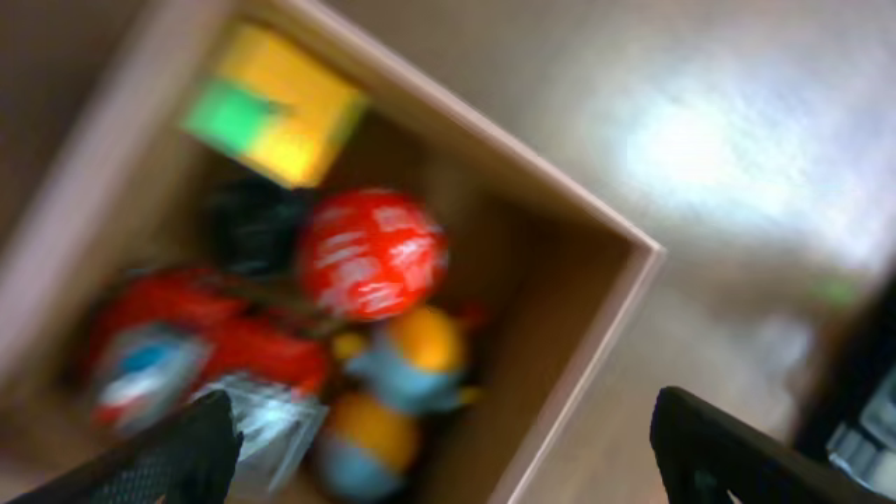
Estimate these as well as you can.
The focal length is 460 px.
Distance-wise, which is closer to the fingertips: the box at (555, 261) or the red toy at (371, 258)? My pick is the red toy.
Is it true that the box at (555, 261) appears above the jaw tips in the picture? Yes.
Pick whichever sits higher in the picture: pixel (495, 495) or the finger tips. In the picture, the finger tips appear higher than pixel (495, 495).
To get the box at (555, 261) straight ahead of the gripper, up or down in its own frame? It's down.
